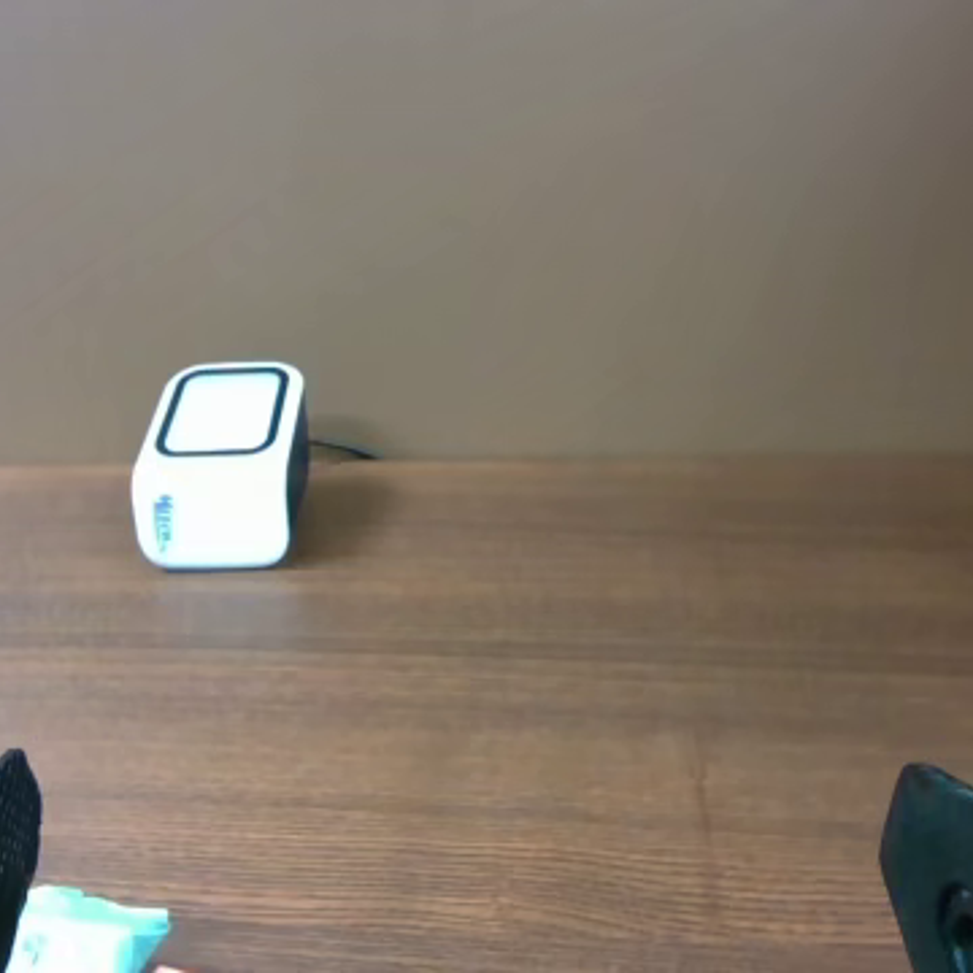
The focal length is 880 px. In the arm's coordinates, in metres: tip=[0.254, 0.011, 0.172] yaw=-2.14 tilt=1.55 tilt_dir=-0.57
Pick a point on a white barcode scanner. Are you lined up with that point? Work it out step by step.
White barcode scanner: at (220, 468)
Spot straight below the gripper: below the image
Error right in the image ≈ -0.143 m
Error up in the image ≈ 0.377 m
Image right, in the arm's axes = (cos(yaw), sin(yaw)) = (cos(-2.14), sin(-2.14)) = (-0.539, -0.842)
Image up, in the arm's axes = (-sin(yaw), cos(yaw)) = (0.842, -0.539)
Move = error right × image right + error up × image up = -0.143 × (-0.539, -0.842) + 0.377 × (0.842, -0.539) = (0.395, -0.083) m
New position = tip + move = (0.254, 0.011) + (0.395, -0.083) = (0.649, -0.072) m
Length of the move = √(0.395² + (-0.083)²) = 0.404 m
Lined up (within 0.02 m)? 0.404 ≥ 0.02, so no
